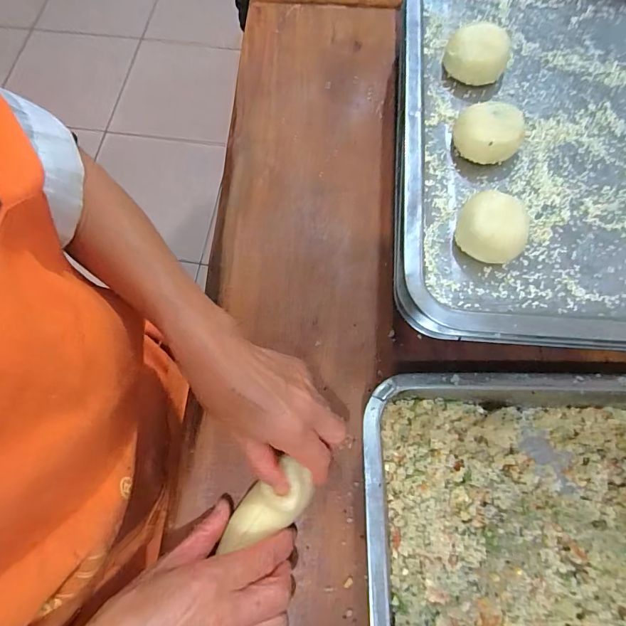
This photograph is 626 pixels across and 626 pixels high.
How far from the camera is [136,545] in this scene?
1.168 feet

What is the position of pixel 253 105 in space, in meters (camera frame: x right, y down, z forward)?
(-0.067, -0.233, 0.444)

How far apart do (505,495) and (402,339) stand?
0.460ft

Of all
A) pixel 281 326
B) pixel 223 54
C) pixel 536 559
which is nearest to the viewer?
pixel 536 559

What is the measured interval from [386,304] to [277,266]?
0.109 metres

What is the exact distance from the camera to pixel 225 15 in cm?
135.5

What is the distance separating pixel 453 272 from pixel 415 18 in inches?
8.46

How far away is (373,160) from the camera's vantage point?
0.409 metres

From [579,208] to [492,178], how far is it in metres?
0.073

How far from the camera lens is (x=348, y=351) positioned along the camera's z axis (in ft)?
1.142

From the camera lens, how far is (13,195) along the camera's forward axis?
21.8 centimetres

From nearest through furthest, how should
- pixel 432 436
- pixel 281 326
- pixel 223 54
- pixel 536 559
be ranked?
pixel 536 559, pixel 432 436, pixel 281 326, pixel 223 54

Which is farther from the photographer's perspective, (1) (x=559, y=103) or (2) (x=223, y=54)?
(2) (x=223, y=54)

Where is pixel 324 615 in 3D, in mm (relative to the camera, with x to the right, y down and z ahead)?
(8, 218, 286)

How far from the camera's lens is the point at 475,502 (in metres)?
0.284

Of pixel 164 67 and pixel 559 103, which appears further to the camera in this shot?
pixel 164 67

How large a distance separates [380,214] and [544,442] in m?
0.242

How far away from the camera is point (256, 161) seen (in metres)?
0.420

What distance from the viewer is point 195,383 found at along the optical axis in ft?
0.853

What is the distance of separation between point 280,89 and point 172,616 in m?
0.490

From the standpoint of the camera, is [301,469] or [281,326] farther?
[281,326]

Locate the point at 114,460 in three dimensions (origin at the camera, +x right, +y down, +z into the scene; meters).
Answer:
(-0.138, 0.103, 0.276)

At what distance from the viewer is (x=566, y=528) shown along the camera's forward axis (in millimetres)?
259
